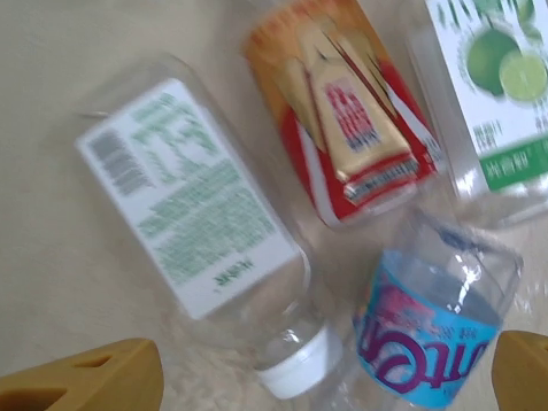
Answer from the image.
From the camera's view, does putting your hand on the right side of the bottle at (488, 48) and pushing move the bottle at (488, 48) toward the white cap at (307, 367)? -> Yes
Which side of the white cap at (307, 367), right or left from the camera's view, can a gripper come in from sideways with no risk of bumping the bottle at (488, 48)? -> Left
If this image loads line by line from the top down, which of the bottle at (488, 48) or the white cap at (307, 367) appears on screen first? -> The bottle
